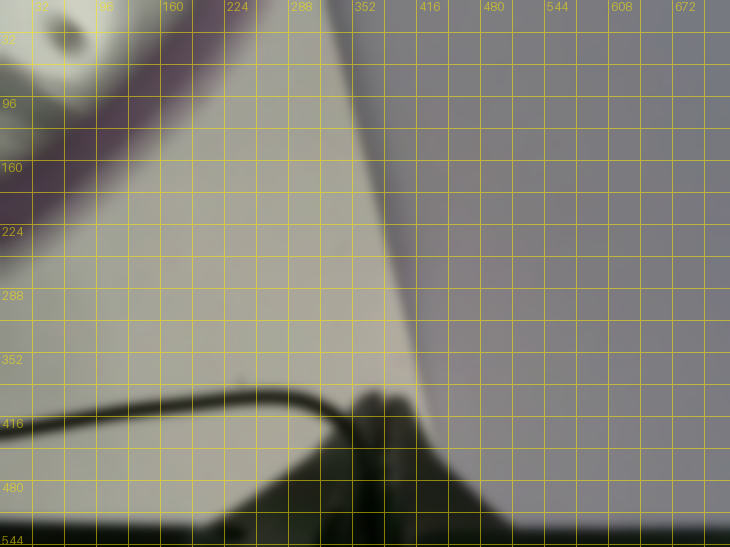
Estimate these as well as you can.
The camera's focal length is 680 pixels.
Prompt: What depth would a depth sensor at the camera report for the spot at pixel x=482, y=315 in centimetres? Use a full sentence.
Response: The range from the camera to the spot at pixel x=482, y=315 is 62.6 cm.

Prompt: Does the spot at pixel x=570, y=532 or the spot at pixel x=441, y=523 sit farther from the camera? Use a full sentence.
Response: Depth comparison of the spot at pixel x=570, y=532 and the spot at pixel x=441, y=523: the farther is the spot at pixel x=441, y=523.

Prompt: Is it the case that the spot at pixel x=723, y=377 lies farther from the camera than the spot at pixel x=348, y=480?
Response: Yes

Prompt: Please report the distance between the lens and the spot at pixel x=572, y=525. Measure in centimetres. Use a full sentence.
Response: Measured from the camera, the spot at pixel x=572, y=525 is 63.8 cm away.

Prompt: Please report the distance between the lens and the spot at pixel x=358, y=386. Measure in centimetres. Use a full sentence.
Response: The image puts the spot at pixel x=358, y=386 at a depth of 60.8 cm.

